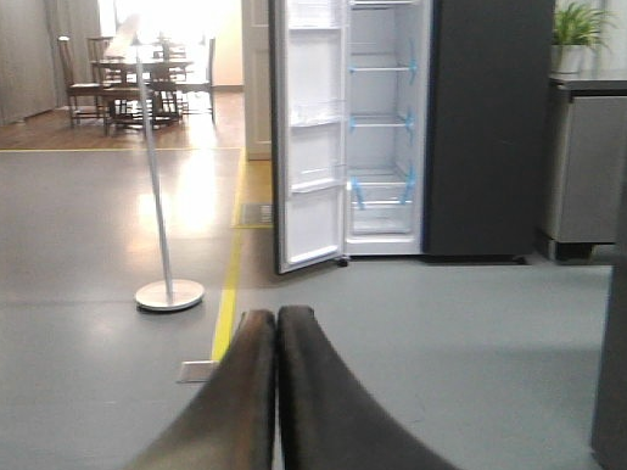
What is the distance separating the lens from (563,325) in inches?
87.78

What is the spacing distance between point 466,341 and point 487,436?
50.4cm

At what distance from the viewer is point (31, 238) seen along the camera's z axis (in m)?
3.152

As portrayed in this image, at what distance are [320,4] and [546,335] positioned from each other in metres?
1.458

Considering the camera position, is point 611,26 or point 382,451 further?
point 611,26

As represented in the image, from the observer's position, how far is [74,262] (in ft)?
9.205

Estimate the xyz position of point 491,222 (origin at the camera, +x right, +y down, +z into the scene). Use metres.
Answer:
(0.787, -0.060, 2.749)

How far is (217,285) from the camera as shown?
2549mm

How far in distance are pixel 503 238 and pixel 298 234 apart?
941 millimetres

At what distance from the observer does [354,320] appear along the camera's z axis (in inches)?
88.21

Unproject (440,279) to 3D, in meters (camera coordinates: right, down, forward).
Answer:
(0.533, 0.186, 2.616)

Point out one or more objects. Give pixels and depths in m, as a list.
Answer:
- white shelves (385, 121): 3.103 m
- door (308, 113): 2.403 m

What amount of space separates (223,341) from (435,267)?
1.109 m

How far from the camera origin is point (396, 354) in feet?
6.623

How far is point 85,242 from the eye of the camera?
10.109 feet

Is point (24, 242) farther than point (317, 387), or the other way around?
point (24, 242)

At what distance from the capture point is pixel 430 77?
2.573 meters

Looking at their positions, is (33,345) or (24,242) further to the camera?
(24,242)
